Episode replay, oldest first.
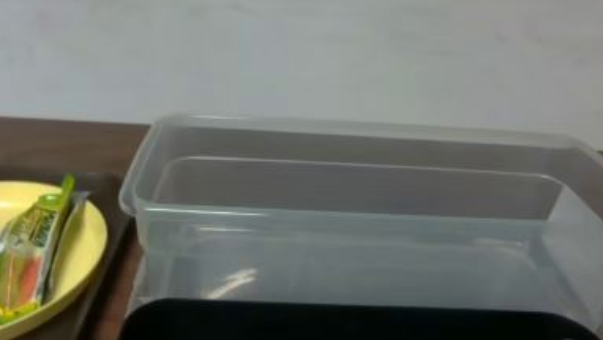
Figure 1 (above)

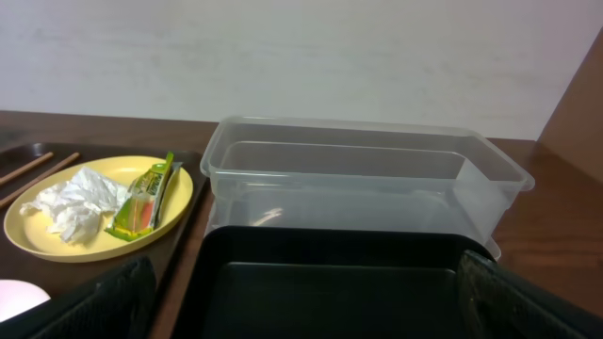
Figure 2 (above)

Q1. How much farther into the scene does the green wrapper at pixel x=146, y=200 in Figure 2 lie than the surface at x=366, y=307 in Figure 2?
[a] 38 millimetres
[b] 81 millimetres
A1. [b]

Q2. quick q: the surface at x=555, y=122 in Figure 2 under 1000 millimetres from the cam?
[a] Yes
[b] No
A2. [a]

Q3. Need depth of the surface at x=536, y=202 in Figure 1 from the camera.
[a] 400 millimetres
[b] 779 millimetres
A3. [a]

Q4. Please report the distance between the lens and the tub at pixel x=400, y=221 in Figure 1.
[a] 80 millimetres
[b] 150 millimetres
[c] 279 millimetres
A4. [c]

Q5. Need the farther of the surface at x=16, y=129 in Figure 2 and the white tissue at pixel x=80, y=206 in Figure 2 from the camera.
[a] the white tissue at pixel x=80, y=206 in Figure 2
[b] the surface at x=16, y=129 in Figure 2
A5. [b]

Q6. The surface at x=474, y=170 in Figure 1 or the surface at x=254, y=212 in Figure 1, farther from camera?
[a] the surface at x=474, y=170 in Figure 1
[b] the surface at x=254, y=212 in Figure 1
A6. [a]

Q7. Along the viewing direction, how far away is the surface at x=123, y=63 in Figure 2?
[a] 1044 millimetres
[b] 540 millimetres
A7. [b]

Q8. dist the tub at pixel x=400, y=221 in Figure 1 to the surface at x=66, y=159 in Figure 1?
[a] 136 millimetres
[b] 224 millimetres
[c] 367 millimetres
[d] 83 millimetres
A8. [c]

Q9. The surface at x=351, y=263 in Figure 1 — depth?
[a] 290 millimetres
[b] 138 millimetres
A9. [a]

